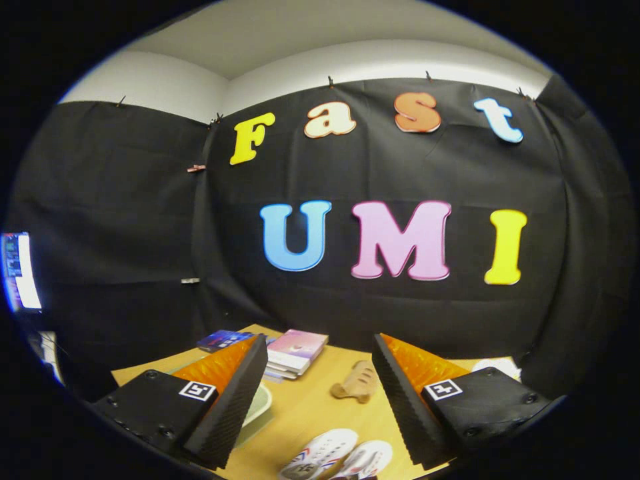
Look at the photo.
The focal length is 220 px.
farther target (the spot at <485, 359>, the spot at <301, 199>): the spot at <301, 199>
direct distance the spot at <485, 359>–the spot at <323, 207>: 947 mm
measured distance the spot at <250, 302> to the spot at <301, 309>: 312 mm
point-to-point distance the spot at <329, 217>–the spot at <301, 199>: 165 mm
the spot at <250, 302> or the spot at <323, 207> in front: the spot at <323, 207>
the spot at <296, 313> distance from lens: 925 mm
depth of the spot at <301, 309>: 915 mm
